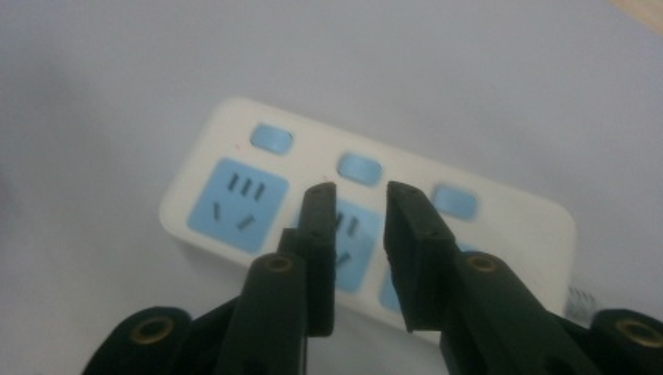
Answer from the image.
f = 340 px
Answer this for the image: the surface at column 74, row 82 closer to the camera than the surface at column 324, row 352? nope
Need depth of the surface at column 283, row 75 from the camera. 19.9 cm
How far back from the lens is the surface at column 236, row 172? 14.8 cm
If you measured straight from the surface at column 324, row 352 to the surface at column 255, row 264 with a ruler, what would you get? 10.1 cm
